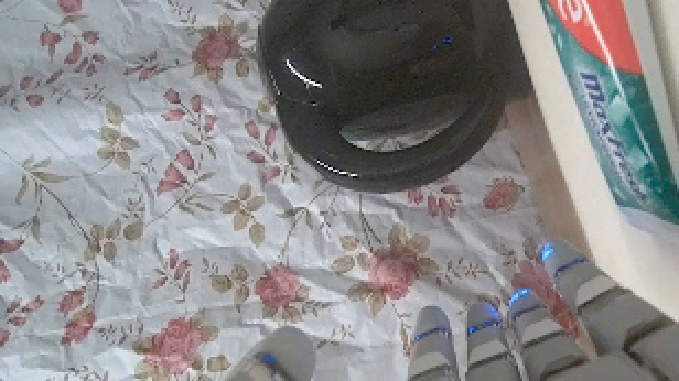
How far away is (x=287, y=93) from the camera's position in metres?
0.439

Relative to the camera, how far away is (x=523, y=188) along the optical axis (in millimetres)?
545

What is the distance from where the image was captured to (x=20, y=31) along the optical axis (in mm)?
775

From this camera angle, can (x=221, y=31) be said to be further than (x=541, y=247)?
Yes

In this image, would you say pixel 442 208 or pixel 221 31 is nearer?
pixel 442 208

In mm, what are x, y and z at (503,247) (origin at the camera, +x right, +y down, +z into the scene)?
(184, 57, 527)

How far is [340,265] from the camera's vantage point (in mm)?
562

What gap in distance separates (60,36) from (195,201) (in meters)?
0.277

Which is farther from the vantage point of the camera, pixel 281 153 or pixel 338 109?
pixel 281 153

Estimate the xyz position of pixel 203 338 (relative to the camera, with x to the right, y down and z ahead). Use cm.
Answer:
(-13.8, 14.9, 57.3)

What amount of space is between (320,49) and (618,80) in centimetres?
29.3

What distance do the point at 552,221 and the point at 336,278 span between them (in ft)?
0.791

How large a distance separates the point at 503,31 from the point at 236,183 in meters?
0.360

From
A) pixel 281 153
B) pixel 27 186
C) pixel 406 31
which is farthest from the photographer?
pixel 27 186

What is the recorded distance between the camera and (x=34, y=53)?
765 millimetres

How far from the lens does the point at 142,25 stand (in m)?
0.733

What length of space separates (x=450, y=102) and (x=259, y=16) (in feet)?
1.185

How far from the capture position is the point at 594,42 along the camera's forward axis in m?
0.152

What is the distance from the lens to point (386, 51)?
39.9 centimetres

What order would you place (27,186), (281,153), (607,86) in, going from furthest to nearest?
(27,186), (281,153), (607,86)

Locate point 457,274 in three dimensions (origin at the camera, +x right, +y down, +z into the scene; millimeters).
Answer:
(130, 84, 526)

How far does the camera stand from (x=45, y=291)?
65.3cm

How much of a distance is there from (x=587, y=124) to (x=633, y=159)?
1.14 inches
